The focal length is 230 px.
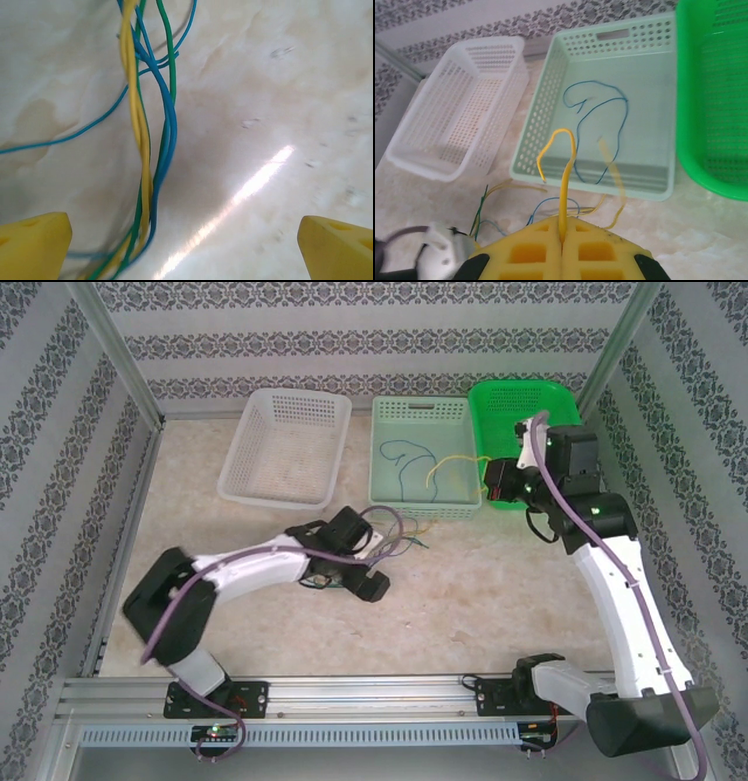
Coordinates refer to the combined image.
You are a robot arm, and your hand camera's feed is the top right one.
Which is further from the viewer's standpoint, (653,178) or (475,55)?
(475,55)

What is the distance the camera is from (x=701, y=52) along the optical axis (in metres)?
0.435

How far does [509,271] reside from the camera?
5.9 centimetres

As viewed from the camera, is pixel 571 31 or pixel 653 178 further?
pixel 571 31

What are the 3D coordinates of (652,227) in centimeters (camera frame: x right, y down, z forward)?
(13.8, 13.0, 34.7)

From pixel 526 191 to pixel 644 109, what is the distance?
279 millimetres

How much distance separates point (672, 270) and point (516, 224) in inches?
10.62

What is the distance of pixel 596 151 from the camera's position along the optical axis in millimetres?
433

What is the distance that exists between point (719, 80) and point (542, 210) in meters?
0.394

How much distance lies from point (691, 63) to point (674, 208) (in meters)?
0.224

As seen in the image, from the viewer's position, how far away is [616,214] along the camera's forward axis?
37.4 cm

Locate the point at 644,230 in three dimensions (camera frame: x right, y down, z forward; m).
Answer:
(0.127, 0.134, 0.350)

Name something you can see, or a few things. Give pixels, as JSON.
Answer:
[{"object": "yellow cable", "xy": [564, 175]}]

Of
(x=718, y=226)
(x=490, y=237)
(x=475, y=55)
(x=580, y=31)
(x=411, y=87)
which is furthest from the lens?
(x=411, y=87)

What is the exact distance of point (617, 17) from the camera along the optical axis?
0.510m

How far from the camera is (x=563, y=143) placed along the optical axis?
469mm

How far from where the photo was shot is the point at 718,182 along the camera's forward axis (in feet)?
0.840

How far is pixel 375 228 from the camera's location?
1.897ft
